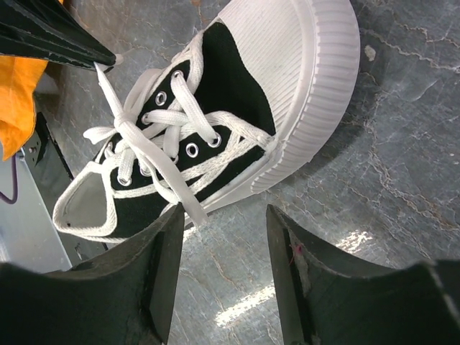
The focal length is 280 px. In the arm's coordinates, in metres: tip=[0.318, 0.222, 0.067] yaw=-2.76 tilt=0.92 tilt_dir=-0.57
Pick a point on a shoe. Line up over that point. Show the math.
Shoe: pixel (211, 129)
Going straight down, the gripper lands at: (275, 193)
Gap right in the picture ≈ -0.012 m
Gap up in the picture ≈ 0.043 m
Picture right, in the arm's axes = (cos(yaw), sin(yaw)) = (cos(-2.76), sin(-2.76)) = (-0.928, -0.372)
Picture up, in the arm's axes = (-sin(yaw), cos(yaw)) = (0.372, -0.928)
Move = gap right × picture right + gap up × picture up = -0.012 × (-0.928, -0.372) + 0.043 × (0.372, -0.928) = (0.027, -0.035) m
Goal = tip + move = (0.318, 0.222) + (0.027, -0.035) = (0.345, 0.187) m
Distance to move = √(0.027² + (-0.035)²) = 0.044 m
Lined up before the move (within 0.02 m)? 0.044 ≥ 0.02, so no
